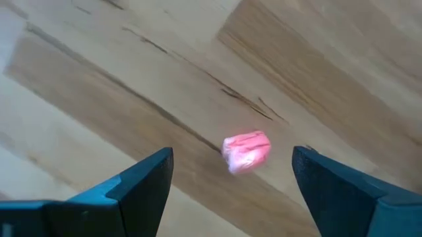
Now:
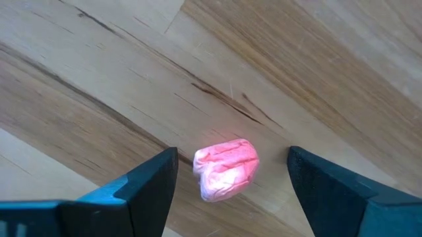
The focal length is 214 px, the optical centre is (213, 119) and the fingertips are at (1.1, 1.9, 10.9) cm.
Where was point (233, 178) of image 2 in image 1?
[254, 156]
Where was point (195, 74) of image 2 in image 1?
[224, 83]
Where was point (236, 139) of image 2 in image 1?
[254, 131]
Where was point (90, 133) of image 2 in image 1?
[141, 125]
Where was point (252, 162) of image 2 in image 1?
[267, 146]
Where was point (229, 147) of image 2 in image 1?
[249, 136]
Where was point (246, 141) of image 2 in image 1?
[261, 132]
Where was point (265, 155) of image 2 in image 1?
[275, 144]
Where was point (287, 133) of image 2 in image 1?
[292, 127]
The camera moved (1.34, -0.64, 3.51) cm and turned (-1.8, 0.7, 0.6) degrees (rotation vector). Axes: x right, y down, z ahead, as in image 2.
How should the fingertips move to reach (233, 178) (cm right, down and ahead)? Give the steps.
Match in image 1: (254, 156)
Lens distortion: small
Without the rotation = (254, 156) rotated by (1.8, -0.7, -0.6) degrees = (251, 149)
Parallax in y = 149 - 178 = -29 px
Pixels from centre = 149 - 119 = 30 px
Depth = (focal length × move down - pixels from centre × move ahead) / parallax = (214 × (-0.64) - 30 × 3.51) / (-29) = (-136.96 - 105.3) / (-29) = -242.26 / (-29) = 8.4 cm
Right of the camera = (x - centre x) × depth / focal length = (233 - 213) × 8.4 / 214 = 0.8 cm
Down from the camera = (y - centre y) × depth / focal length = (178 - 119) × 8.4 / 214 = 2.3 cm
Offset = (right, down, depth) - fingertips = (0.8, 2.3, 8.4) - (1.1, 1.9, 10.9) = (-0.3, 0.4, -2.5) cm
Between the fingers? maybe
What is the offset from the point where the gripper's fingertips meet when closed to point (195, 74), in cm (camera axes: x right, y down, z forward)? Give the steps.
Match in image 1: (224, 83)
Lens distortion: small
Without the rotation = (224, 83) rotated by (1.8, -0.7, -0.6) degrees = (221, 76)
Parallax in x = 221 - 195 = 26 px
Pixels from centre = 221 - 213 = 8 px
Depth = (focal length × move right - pixels from centre × move ahead) / parallax = (214 × 1.34 - 8 × 3.51) / 26 = (286.76 - 28.08) / 26 = 258.68 / 26 = 9.9 cm
Right of the camera = (x - centre x) × depth / focal length = (195 - 213) × 9.9 / 214 = -0.8 cm
Down from the camera = (y - centre y) × depth / focal length = (74 - 119) × 9.9 / 214 = -2.1 cm
Offset = (right, down, depth) - fingertips = (-0.8, -2.1, 9.9) - (1.1, 1.9, 10.9) = (-1.9, -4.0, -1.0) cm
Between the fingers? no
